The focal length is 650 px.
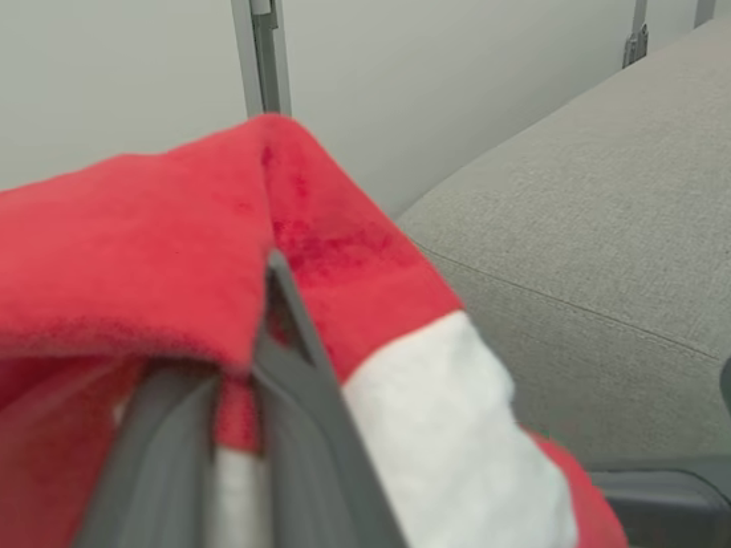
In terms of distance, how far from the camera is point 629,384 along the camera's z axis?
17.76 inches

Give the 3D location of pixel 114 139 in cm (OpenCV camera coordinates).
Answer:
(-23.5, -12.6, 57.6)

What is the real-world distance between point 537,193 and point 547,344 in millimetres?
146

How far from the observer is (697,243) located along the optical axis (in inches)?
19.03

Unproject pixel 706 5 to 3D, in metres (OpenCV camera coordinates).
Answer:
(0.724, -0.577, 1.473)

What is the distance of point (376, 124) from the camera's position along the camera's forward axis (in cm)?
90.2

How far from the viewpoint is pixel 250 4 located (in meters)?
0.662

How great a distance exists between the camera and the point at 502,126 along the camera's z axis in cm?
119.8

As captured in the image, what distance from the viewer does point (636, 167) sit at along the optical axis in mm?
577

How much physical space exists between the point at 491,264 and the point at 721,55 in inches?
19.51

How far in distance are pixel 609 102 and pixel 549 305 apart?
13.58 inches

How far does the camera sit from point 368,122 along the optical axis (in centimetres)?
88.7

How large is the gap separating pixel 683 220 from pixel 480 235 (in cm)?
14.0

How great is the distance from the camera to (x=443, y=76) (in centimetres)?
99.8

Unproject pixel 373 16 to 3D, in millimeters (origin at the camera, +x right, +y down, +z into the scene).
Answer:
(10, -330, 823)

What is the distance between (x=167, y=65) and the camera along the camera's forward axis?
0.599 metres

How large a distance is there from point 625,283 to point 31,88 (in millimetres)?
478
